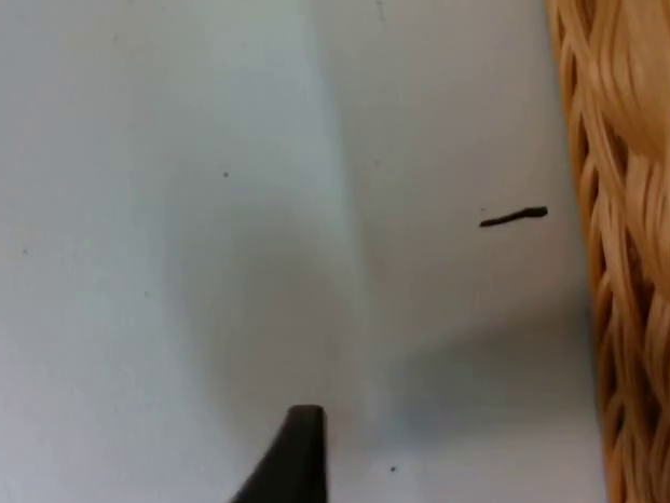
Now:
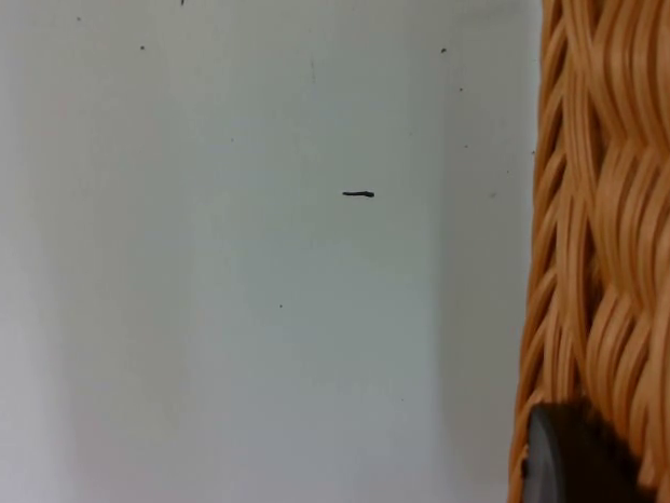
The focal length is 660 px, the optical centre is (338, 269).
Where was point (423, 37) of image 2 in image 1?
out of view
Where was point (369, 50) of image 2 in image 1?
out of view
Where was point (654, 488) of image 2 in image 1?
on the gripper
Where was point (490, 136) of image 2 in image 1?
out of view
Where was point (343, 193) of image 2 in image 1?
[482, 224]
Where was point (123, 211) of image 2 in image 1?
[38, 370]
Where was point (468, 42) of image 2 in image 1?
out of view
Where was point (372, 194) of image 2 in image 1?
[543, 211]
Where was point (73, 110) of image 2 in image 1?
out of view
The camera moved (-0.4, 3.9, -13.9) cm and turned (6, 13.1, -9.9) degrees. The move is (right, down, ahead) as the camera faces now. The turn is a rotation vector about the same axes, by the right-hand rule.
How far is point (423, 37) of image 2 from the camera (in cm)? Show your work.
Same point in image 1: out of view, so can't triangulate
Estimated depth ≈ 27.4 cm
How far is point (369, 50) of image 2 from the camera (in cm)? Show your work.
Same point in image 1: out of view, so can't triangulate
Estimated depth ≈ 27.0 cm
